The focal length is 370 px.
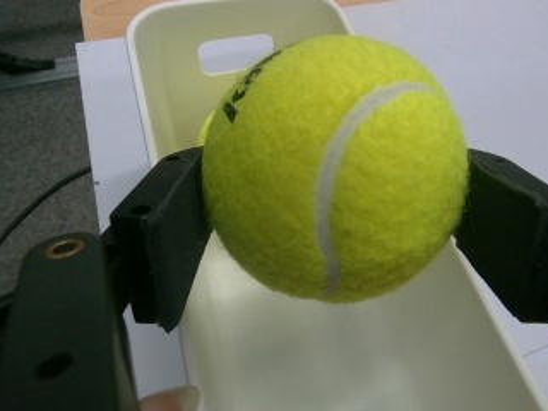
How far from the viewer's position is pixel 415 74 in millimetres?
82

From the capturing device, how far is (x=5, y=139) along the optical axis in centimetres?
108.2

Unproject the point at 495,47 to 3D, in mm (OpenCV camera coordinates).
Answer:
(197, -141, 312)

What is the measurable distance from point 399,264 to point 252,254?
0.115ft

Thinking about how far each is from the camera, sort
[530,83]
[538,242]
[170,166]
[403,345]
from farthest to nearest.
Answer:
1. [530,83]
2. [403,345]
3. [170,166]
4. [538,242]

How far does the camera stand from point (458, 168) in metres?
0.085

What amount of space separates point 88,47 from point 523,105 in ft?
1.131

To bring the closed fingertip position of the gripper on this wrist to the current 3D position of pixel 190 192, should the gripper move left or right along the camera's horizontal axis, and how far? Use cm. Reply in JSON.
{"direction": "left", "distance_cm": 3.5}

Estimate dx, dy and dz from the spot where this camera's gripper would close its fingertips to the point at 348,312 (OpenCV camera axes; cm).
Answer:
(2.7, 6.4, 9.7)

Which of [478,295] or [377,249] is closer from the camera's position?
[377,249]

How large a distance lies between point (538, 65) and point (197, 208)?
345 mm

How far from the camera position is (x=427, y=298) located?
0.146 meters

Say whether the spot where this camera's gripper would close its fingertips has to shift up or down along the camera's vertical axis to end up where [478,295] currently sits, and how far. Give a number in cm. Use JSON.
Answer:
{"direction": "down", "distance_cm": 3.4}

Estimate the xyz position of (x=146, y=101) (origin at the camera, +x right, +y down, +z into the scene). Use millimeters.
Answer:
(-49, -40, 149)

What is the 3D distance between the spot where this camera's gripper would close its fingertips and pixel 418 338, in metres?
0.098

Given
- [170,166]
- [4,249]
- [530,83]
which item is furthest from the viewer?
[4,249]

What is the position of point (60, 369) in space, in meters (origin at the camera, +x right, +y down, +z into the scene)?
(-0.029, 0.023, 0.054)

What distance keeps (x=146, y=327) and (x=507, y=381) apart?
0.576 ft

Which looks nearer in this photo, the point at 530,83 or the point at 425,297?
the point at 425,297

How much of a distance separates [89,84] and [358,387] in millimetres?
269

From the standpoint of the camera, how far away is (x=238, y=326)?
0.203 meters

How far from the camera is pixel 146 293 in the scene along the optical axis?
0.082 metres

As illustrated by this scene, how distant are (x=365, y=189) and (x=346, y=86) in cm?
2.2

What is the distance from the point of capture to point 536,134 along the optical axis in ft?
0.879

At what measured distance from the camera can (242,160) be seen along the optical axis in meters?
0.084

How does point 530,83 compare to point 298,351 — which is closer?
point 298,351

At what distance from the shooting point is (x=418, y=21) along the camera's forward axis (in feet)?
1.064
